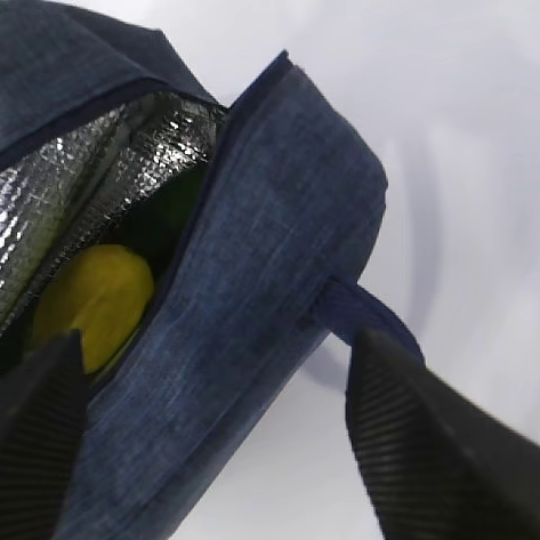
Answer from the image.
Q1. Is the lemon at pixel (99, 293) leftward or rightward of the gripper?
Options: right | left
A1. left

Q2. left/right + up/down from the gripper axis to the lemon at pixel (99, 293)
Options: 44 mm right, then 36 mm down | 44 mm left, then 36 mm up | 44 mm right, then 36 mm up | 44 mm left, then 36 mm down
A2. 44 mm left, then 36 mm down

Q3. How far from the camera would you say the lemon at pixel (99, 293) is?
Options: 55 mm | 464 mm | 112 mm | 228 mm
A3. 228 mm

